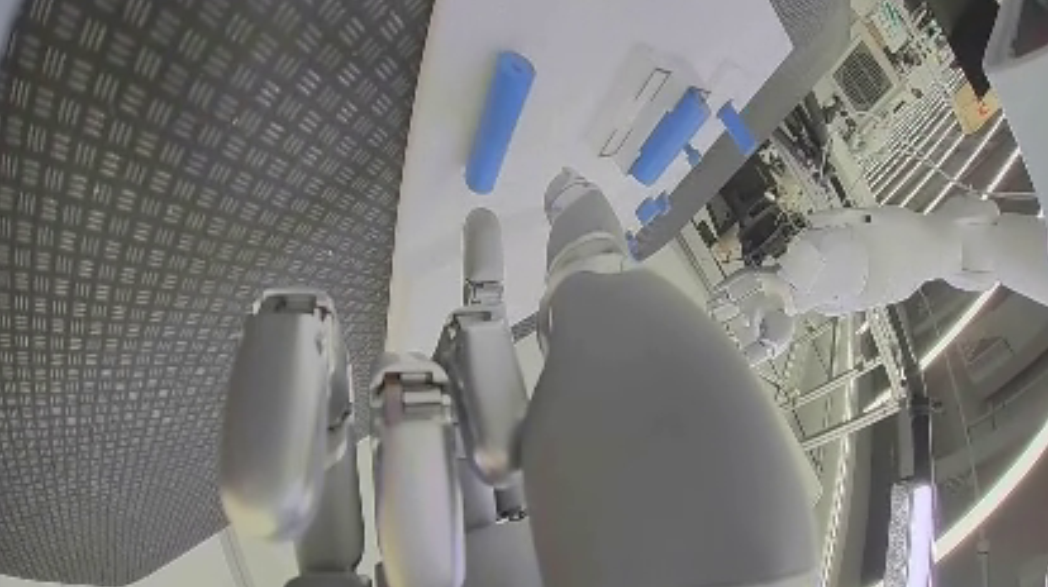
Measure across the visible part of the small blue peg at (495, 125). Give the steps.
True span ≈ 5.0 cm
Endpoints: (473, 192), (519, 55)
Span in pixels = √((519 − 473)² + (192 − 55)²) = 145 px
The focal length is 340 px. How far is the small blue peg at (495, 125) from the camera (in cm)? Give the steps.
Depth = focal length × true span ÷ span in pixels = 340 × 5.0 ÷ 145 = 11.7 cm
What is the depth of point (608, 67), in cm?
14.9
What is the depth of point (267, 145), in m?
0.079
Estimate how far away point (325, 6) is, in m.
0.064
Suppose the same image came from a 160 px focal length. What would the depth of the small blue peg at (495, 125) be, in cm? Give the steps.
Depth = focal length × true span ÷ span in pixels = 160 × 5.0 ÷ 145 = 5.5 cm
